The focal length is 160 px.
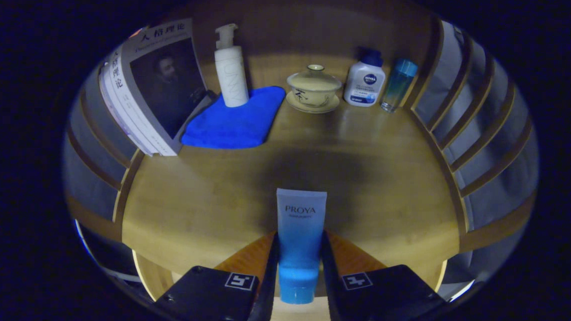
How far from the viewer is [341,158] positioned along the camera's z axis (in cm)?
19.2

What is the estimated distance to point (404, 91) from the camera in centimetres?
20.2

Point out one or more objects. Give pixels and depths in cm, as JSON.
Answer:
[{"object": "lidded cup", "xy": [313, 87], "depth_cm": 19.7}, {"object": "countertop", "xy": [393, 187], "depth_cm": 15.9}, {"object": "blue tube", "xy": [300, 237], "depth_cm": 10.5}, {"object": "pump bottle", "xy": [231, 72], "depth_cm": 20.5}, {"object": "blue cloth", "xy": [236, 121], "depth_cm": 21.9}]

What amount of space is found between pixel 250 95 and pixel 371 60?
22.1 cm

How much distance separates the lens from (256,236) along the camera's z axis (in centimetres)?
13.8

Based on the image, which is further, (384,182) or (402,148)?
(402,148)

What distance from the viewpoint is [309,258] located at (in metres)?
0.101

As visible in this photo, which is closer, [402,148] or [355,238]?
[355,238]

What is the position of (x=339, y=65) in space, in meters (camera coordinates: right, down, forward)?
(0.086, -0.189, 0.216)

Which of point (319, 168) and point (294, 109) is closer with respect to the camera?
point (319, 168)

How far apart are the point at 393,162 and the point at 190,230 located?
0.273m

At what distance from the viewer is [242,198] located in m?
0.165

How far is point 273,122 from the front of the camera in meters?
0.242

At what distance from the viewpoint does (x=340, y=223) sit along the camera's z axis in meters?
0.141

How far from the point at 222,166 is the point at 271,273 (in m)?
0.155

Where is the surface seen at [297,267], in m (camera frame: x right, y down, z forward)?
(0.007, 0.095, 0.099)

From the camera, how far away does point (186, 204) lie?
16.1cm

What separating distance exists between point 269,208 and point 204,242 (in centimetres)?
8.6
